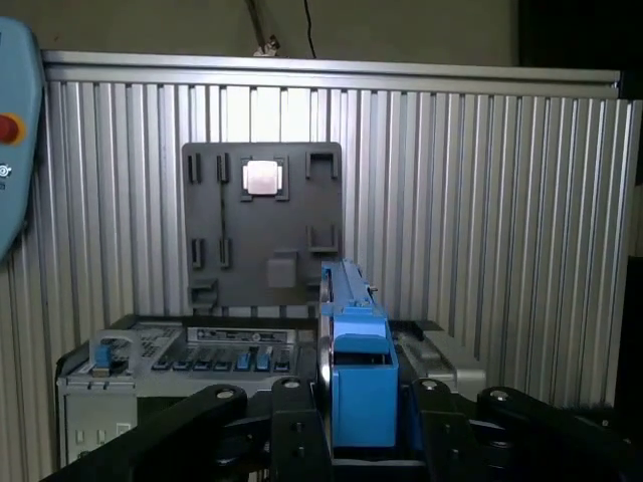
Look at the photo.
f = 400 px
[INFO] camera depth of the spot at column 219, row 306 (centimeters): 54
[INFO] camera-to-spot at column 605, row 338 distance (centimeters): 58
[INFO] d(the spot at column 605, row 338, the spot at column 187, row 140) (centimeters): 66
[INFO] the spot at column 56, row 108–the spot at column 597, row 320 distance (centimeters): 80
